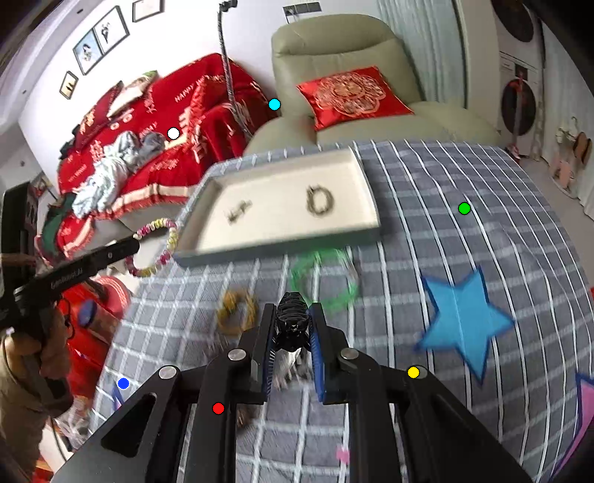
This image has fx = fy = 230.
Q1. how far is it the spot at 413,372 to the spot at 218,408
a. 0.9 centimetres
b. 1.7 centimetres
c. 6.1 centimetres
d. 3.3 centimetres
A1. c. 6.1 centimetres

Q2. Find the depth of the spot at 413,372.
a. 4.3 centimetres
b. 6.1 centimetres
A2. b. 6.1 centimetres

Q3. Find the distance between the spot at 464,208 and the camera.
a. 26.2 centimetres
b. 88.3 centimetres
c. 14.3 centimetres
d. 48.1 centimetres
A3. a. 26.2 centimetres

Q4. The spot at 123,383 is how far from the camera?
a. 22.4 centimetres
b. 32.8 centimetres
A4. a. 22.4 centimetres

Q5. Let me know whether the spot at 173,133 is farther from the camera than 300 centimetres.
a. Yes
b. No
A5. b. No

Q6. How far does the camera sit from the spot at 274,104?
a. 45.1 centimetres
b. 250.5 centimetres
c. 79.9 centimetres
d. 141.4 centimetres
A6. d. 141.4 centimetres

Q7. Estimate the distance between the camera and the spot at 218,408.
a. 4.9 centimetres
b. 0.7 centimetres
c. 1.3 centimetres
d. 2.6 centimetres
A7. a. 4.9 centimetres

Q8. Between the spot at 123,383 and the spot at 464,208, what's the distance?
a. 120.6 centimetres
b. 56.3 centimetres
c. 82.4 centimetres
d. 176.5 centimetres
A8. b. 56.3 centimetres

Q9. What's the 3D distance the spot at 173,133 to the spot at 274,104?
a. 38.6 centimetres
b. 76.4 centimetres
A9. b. 76.4 centimetres

